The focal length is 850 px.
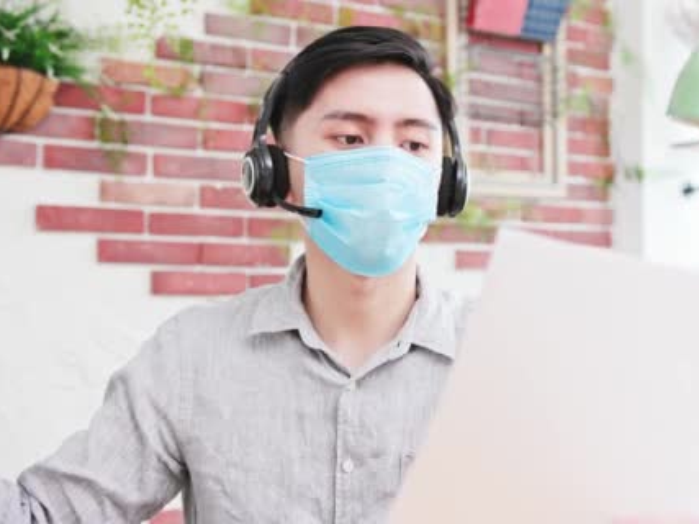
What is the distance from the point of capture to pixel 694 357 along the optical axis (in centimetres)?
64

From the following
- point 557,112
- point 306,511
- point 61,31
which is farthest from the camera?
point 557,112

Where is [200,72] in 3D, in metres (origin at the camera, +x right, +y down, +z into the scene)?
(-0.38, -0.48, 2.21)

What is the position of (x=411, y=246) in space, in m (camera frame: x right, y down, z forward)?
(0.09, -0.02, 1.25)

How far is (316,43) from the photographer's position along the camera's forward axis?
1.28m

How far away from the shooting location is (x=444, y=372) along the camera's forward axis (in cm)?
123

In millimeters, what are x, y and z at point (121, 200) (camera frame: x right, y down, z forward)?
(-546, -148, 2091)

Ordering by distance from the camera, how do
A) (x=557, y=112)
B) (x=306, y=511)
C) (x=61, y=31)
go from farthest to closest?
(x=557, y=112) > (x=61, y=31) > (x=306, y=511)

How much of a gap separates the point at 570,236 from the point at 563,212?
0.09 m

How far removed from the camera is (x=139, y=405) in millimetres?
1207

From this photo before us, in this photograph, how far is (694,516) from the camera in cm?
65

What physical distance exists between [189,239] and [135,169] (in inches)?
8.5

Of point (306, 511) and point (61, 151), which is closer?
point (306, 511)

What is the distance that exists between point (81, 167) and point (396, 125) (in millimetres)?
1073

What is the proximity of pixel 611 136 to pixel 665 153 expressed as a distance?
188mm

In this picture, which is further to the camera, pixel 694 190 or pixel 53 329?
pixel 694 190

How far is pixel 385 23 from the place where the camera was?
247 cm

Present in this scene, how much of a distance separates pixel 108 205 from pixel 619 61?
5.79 feet

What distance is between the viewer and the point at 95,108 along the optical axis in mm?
2069

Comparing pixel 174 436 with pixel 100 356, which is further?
pixel 100 356

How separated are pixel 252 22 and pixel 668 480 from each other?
6.15 ft

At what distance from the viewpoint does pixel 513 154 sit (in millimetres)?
2655

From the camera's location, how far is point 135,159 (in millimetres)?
2113
